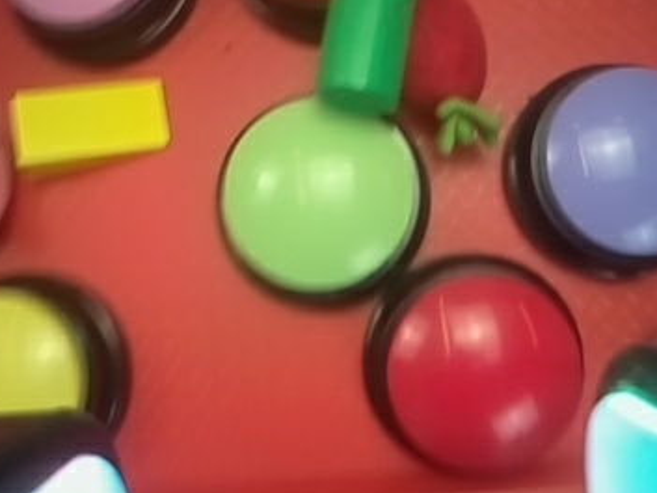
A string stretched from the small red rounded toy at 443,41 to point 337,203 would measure 7.0 cm.
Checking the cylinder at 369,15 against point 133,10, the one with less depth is the cylinder at 369,15.
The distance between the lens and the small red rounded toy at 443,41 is 21.6 cm.
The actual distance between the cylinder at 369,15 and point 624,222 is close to 11.9 cm.
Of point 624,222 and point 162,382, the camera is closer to point 624,222.
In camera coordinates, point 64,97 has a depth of 25.7 cm.
